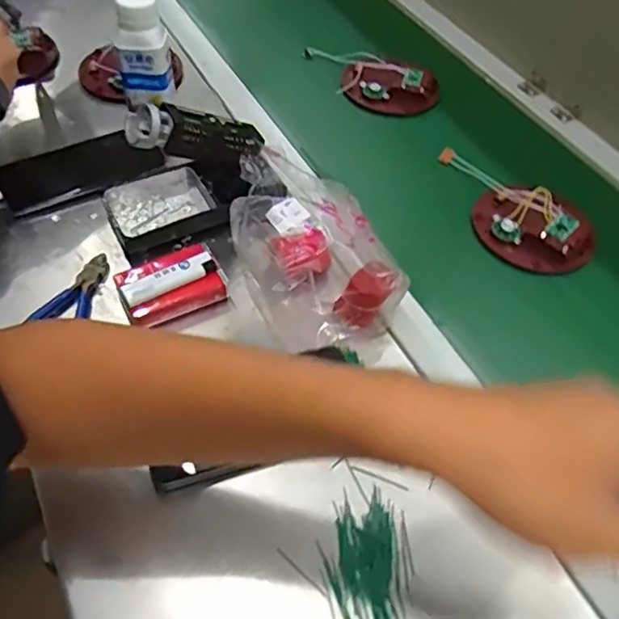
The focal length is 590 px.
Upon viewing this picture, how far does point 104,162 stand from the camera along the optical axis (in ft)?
2.062

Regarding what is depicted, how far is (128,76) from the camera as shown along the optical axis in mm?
609

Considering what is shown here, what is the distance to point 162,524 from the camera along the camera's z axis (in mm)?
584

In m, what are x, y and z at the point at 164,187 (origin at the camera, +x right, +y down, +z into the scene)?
(-0.147, -0.123, 0.594)

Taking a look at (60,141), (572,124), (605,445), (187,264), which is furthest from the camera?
(572,124)

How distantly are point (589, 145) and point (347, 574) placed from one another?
59.2 cm

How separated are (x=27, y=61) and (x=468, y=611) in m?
0.781

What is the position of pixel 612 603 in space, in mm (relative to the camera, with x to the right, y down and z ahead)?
(200, 194, 386)

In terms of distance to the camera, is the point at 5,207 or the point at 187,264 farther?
the point at 5,207

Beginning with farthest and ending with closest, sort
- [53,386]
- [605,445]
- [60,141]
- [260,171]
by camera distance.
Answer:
1. [60,141]
2. [260,171]
3. [53,386]
4. [605,445]

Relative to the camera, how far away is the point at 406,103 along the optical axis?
28.40 inches

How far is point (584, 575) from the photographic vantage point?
1.311 feet

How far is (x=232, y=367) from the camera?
28.7cm

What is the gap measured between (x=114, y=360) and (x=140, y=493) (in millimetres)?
319

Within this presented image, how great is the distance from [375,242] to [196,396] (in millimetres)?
258

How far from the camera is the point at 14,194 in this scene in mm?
592

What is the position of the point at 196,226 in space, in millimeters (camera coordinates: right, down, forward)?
(-108, -80, 562)

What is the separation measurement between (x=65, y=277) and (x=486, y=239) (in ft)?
1.346

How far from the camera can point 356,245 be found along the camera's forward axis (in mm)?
477

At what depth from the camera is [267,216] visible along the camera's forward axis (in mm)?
492

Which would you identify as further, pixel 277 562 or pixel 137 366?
pixel 277 562

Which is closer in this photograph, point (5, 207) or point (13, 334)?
point (13, 334)

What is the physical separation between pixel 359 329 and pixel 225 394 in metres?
0.242
